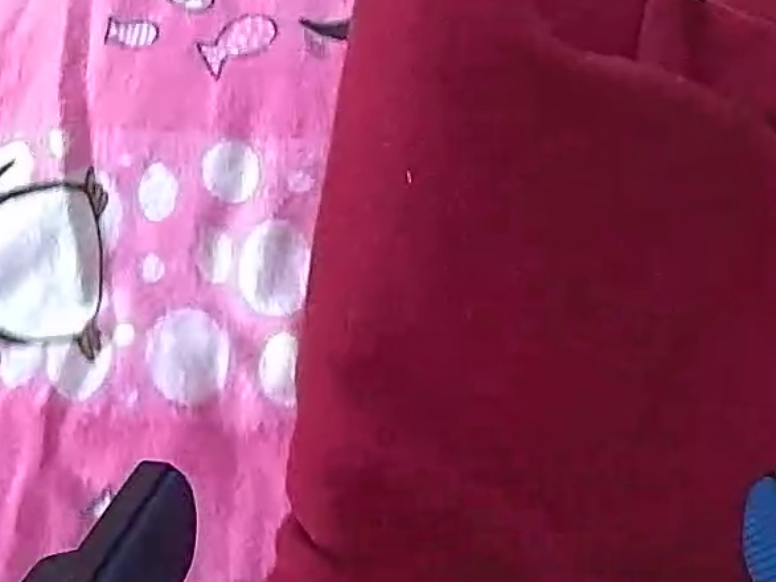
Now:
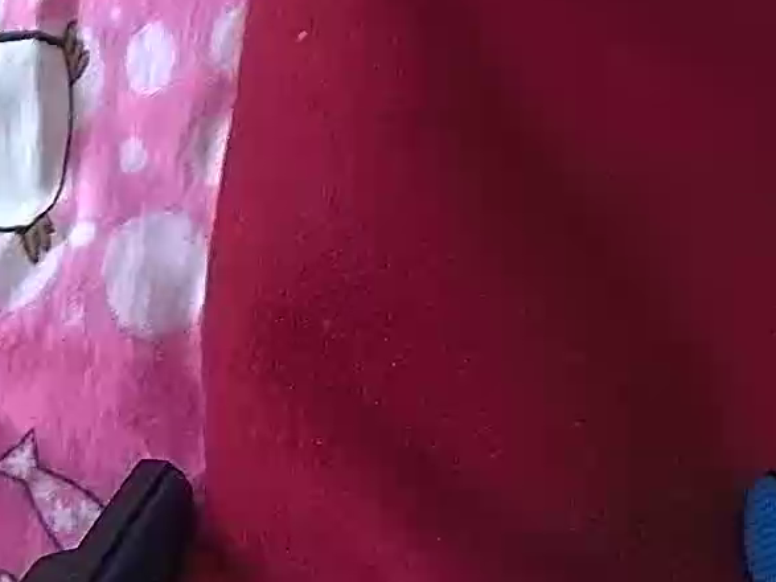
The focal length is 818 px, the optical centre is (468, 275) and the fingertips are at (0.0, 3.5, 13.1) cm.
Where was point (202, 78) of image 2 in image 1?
[200, 202]
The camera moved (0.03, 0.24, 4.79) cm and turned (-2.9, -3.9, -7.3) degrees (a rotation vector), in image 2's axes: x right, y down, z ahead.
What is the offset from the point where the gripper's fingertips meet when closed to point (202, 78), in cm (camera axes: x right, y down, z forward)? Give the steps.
Same point in image 1: (200, 202)
Lens distortion: significant, but it mostly cancels in the depth
With the camera's turn undone = (200, 202) rotated by (2.9, 3.9, 7.3) degrees = (273, 132)
Disparity in x = 273 - 202 = 71 px
Pixels from centre = 273 - 468 = -195 px
Depth = (focal length * move right - pixels from centre * move ahead) / disparity = (818 * 0.03 - (-195) * 4.79) / 71 = (24.54 - (-934.05)) / 71 = 958.59 / 71 = 13.5 cm
Right of the camera ≈ -4.6 cm
Down from the camera ≈ -3.4 cm
Offset = (right, down, depth) - fingertips = (-4.6, -3.4, 13.5) - (0.0, 3.5, 13.1) = (-4.6, -6.9, 0.4) cm
If I closed now, would that point be between the fingertips? no
